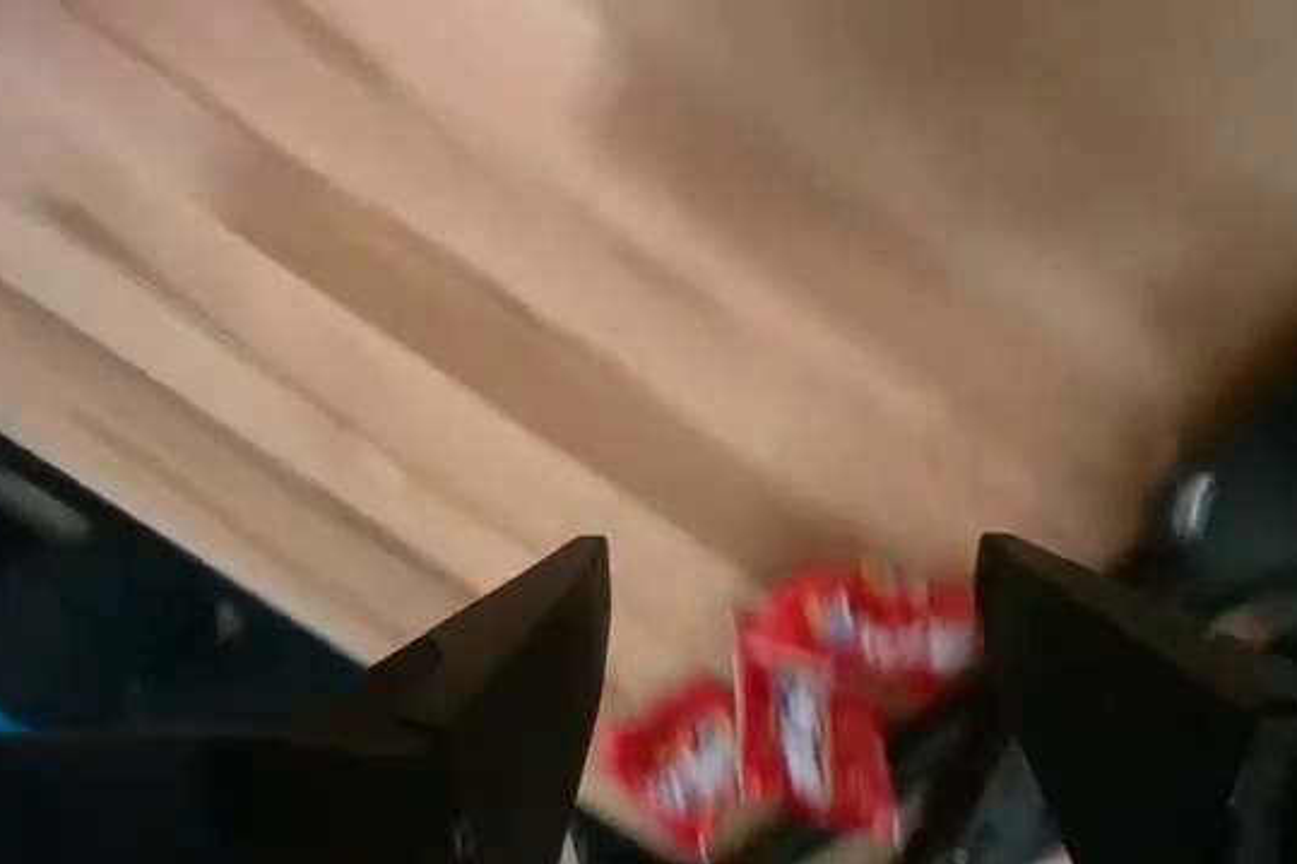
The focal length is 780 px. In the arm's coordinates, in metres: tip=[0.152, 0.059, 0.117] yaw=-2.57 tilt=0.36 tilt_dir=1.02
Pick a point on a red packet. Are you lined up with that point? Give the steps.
Red packet: at (674, 759)
Spot straight below the gripper: (917, 287)
Offset right in the picture: about -0.075 m
Offset up in the picture: about -0.211 m
Picture right, in the arm's axes = (cos(yaw), sin(yaw)) = (cos(-2.57), sin(-2.57)) = (-0.841, -0.541)
Picture up, in the arm's axes = (-sin(yaw), cos(yaw)) = (0.541, -0.841)
Move = offset right * picture right + offset up * picture up = -0.075 * (-0.841, -0.541) + (-0.211) * (0.541, -0.841) = (-0.051, 0.218) m
Goal = tip + move = (0.152, 0.059) + (-0.051, 0.218) = (0.101, 0.277) m
Length of the move = sqrt((-0.051)^2 + 0.218^2) = 0.224 m
Lined up (within 0.02 m)? 0.224 >= 0.02, so no
